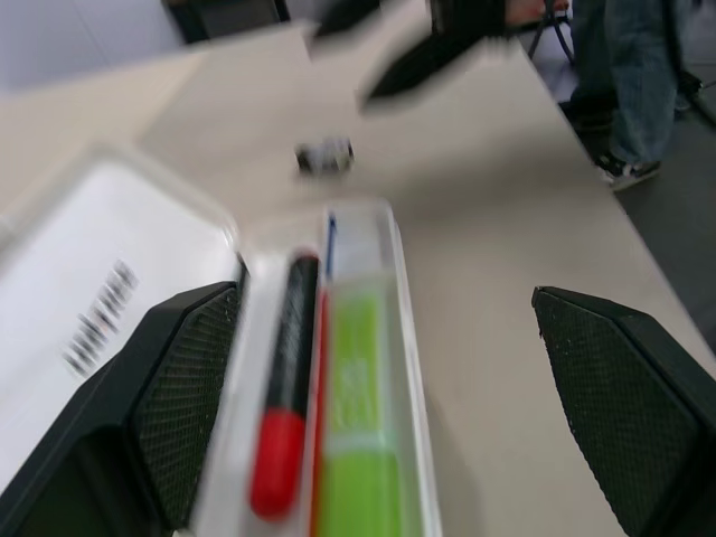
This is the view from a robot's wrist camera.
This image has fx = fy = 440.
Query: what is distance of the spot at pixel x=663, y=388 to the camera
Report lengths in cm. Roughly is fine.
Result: Its depth is about 6cm.
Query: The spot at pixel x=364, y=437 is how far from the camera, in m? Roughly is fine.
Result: The spot at pixel x=364, y=437 sits about 0.15m away.
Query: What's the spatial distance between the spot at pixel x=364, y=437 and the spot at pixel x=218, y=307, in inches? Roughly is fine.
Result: About 3in.
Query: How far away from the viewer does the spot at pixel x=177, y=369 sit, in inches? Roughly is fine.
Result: The depth is 3in.
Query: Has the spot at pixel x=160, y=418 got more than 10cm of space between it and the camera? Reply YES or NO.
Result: NO.
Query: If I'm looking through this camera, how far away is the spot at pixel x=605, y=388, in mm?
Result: About 74mm.
